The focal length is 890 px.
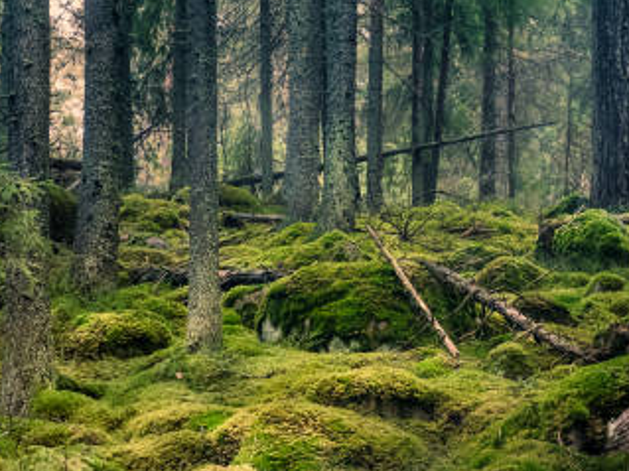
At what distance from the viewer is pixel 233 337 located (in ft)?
32.0

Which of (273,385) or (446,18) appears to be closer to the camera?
(273,385)

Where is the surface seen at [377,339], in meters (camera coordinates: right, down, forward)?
(0.68, 1.11, 9.52)

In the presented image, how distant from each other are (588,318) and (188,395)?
14.9ft

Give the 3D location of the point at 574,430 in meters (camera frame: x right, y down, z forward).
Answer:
(1.87, 1.40, 6.35)

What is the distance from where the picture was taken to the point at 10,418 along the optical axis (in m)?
7.05

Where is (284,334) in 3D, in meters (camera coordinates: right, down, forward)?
(-0.32, 1.09, 9.94)

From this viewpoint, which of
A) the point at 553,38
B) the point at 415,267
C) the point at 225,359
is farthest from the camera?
the point at 553,38

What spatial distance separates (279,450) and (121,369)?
3356 millimetres

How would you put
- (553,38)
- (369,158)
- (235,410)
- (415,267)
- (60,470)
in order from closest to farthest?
(60,470) → (235,410) → (415,267) → (369,158) → (553,38)

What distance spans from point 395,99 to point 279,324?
16.8 metres

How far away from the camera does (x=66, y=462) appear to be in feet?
18.7

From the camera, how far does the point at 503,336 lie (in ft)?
31.1

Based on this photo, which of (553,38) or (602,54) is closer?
(602,54)

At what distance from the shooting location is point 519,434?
21.1ft

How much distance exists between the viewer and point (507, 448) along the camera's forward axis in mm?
6292

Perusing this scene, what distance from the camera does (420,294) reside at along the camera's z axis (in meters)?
10.1

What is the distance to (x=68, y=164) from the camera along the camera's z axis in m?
18.6

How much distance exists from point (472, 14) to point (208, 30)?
535 inches

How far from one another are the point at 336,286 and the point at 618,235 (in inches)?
202

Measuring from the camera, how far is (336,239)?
42.1 feet

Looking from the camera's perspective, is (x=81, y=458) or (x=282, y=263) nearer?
(x=81, y=458)

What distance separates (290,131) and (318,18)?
2.28 m
